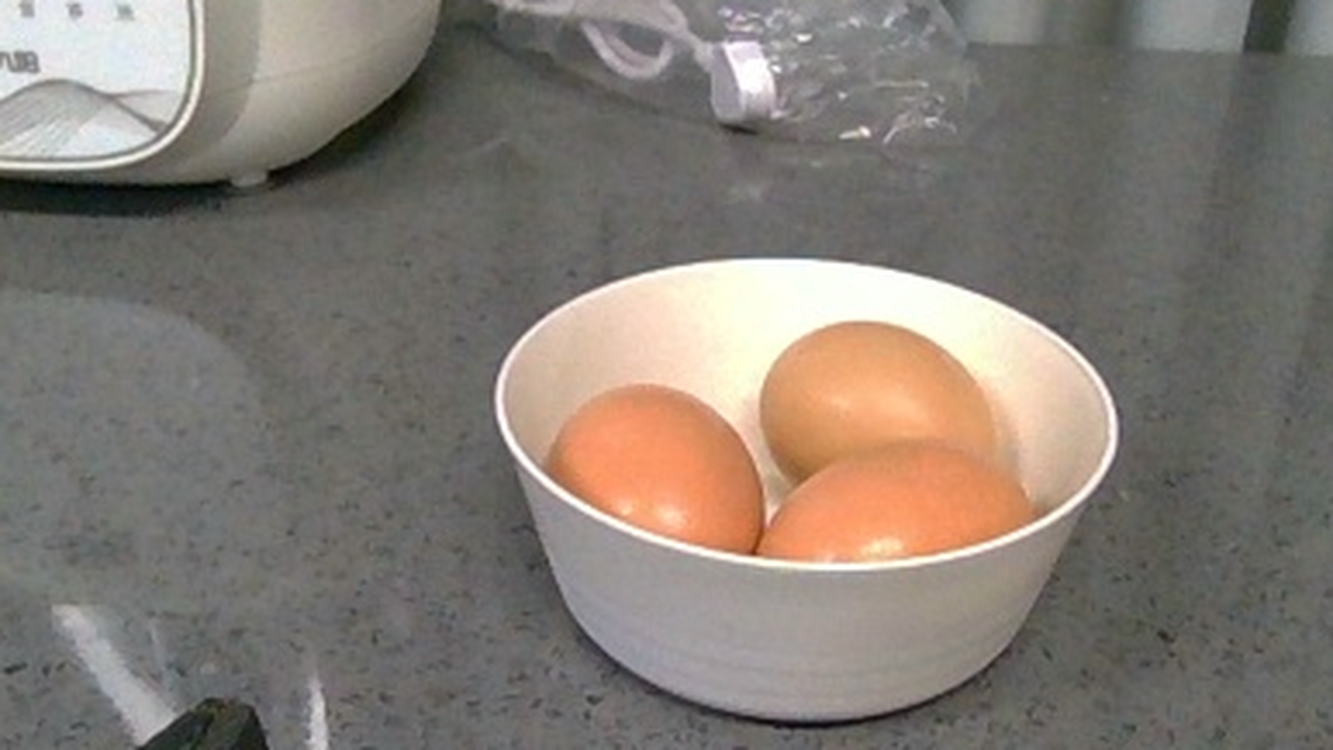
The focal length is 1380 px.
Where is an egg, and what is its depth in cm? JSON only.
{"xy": [654, 454], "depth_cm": 25.6}
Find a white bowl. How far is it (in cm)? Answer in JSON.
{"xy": [744, 634], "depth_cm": 22.9}
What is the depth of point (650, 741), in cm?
24.8
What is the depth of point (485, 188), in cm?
48.3
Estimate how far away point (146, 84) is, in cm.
41.3
